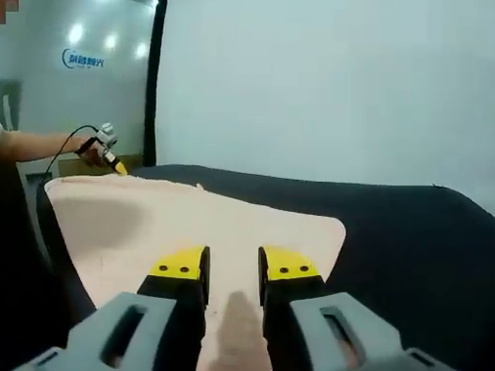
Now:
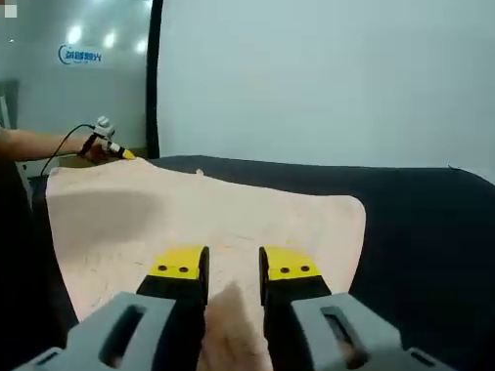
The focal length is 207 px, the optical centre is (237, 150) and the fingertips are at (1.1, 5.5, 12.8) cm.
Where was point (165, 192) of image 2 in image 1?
[164, 203]
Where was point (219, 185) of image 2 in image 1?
[214, 199]
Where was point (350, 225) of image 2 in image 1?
[329, 243]
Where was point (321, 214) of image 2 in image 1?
[305, 232]
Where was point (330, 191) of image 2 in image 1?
[316, 211]
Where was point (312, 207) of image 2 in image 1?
[298, 225]
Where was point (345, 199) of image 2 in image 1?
[328, 220]
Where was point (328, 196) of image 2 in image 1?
[314, 216]
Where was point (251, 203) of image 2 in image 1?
[242, 218]
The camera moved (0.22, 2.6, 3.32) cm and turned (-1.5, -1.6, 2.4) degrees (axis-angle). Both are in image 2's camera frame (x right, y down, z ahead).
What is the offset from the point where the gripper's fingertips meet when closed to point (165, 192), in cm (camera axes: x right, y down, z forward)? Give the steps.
In image 1: (164, 203)
Lens distortion: small
Corrected for the turn = (164, 203) rotated by (1.5, 1.6, -2.4) degrees = (173, 200)
Shift in x = 173 - 165 = 8 px, too small to triangulate
Estimated depth: about 35.2 cm
Right of the camera: about -13.0 cm
Down from the camera: about 7.7 cm
From the fingertips = (right, down, depth) - fingertips = (-13.0, 7.7, 35.2) - (1.1, 5.5, 12.8) = (-14.1, 2.2, 22.4) cm
Between the fingers? no
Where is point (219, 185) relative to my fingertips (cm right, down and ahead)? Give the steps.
In image 1: (214, 199)
Lens distortion: small
Corrected for the turn = (214, 199) rotated by (1.5, 1.6, -2.4) degrees = (222, 194)
Shift in y = 194 - 185 = 9 px, too small to triangulate
Estimated depth: about 38.9 cm
Right of the camera: about -3.4 cm
Down from the camera: about 6.8 cm
From the fingertips = (right, down, depth) - fingertips = (-3.4, 6.8, 38.9) - (1.1, 5.5, 12.8) = (-4.5, 1.3, 26.1) cm
Between the fingers? no
